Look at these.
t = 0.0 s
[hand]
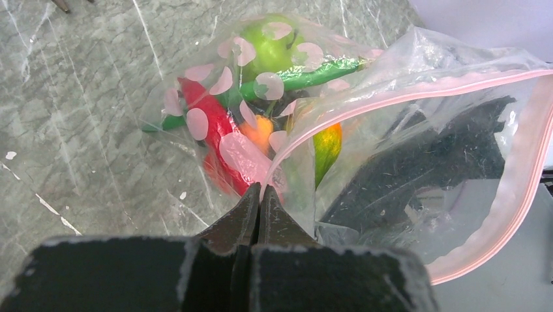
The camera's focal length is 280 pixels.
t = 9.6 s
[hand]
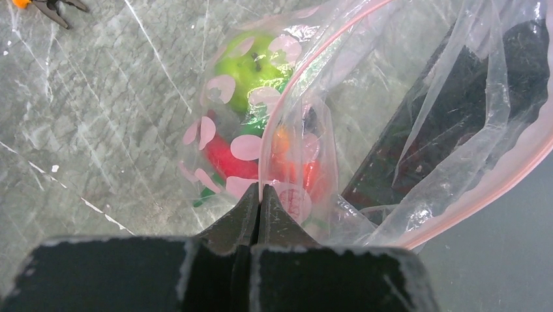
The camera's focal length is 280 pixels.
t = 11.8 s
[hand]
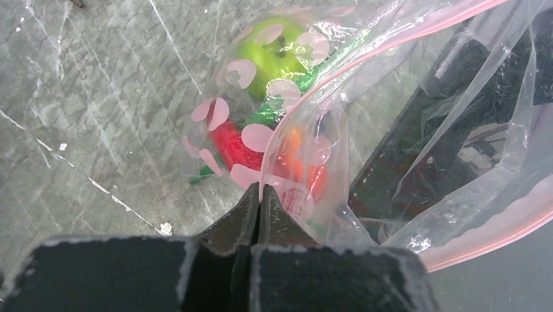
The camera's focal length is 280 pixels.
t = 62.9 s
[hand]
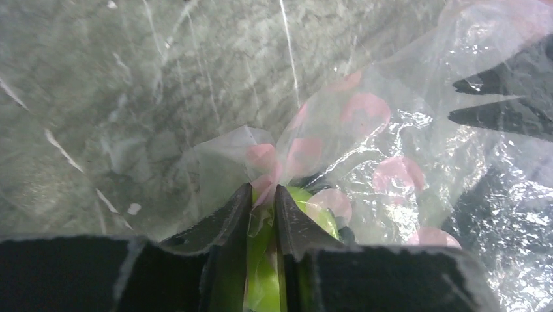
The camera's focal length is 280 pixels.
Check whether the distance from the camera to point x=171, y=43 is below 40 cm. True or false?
true
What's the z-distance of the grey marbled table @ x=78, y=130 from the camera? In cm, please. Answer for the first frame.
25.4 cm
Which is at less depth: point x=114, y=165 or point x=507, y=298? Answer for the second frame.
point x=114, y=165
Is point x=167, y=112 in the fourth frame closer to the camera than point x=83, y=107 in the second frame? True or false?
true
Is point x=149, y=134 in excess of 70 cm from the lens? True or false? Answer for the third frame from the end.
false
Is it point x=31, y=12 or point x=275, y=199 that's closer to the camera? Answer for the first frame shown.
point x=275, y=199
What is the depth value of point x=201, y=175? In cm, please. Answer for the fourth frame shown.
19.3 cm
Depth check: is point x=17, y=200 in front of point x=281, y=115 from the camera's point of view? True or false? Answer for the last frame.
true
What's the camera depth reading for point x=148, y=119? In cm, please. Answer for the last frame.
17.5 cm
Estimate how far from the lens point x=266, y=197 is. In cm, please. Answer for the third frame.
12.0 cm
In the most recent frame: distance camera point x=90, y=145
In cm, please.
15.8 cm
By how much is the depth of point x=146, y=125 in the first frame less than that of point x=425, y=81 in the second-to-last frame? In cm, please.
8.2 cm
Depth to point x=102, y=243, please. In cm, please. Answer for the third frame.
3.4 cm
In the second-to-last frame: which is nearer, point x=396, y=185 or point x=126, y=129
point x=126, y=129
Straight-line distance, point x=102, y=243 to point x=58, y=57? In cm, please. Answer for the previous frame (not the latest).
32.5 cm
